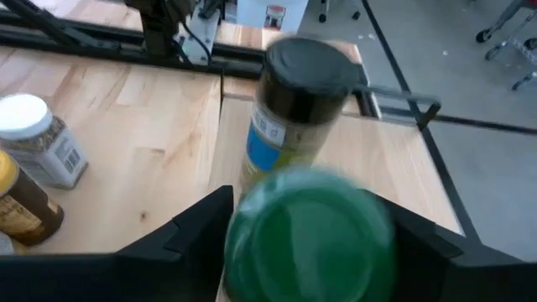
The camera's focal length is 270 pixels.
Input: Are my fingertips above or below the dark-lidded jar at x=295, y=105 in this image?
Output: The fingertips appear below the dark-lidded jar at x=295, y=105 in the image.
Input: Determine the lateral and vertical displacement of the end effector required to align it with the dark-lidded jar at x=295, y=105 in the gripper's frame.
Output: The gripper should go 1 mm right and 33 mm up.
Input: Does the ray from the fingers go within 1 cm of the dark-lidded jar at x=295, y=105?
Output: Nope
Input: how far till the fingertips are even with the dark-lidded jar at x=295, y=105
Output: The dark-lidded jar at x=295, y=105: 24 mm.
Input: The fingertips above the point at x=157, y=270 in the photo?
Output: Yep.
